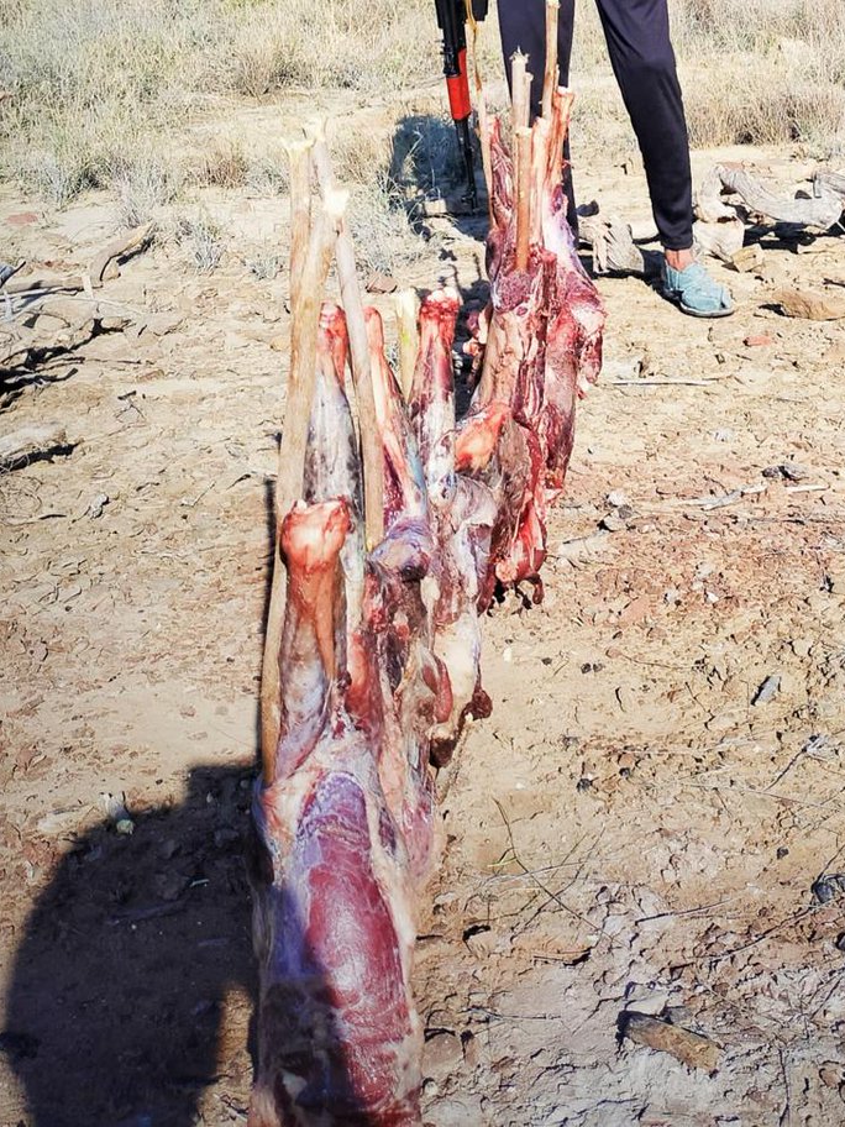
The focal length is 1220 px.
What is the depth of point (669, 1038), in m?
1.96
